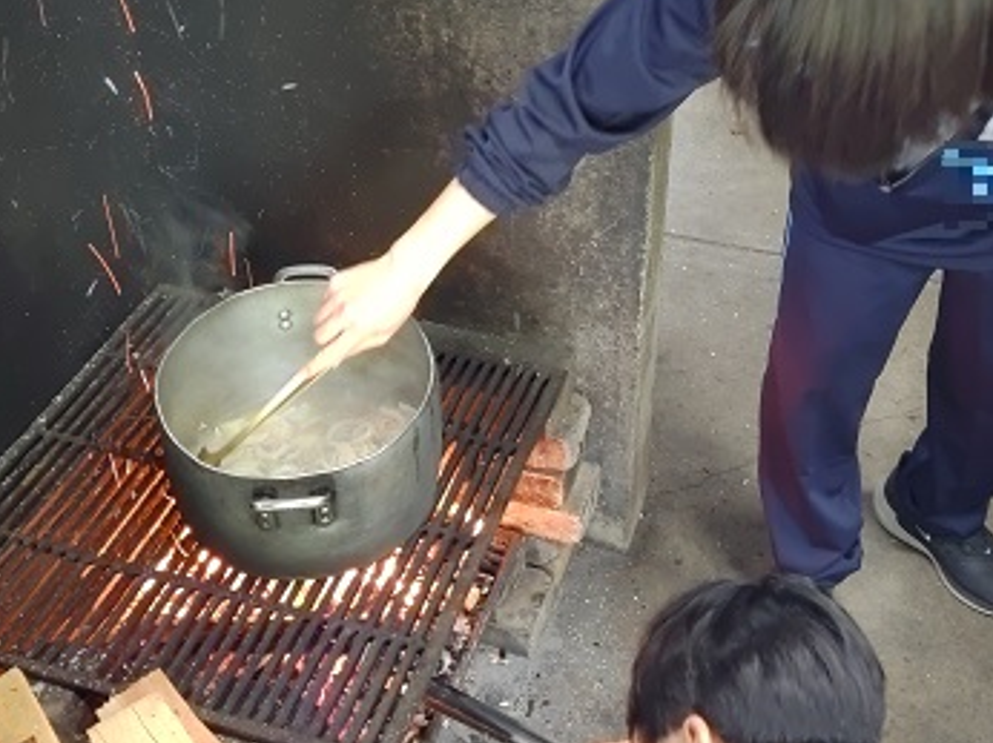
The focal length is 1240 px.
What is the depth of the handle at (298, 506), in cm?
133.3
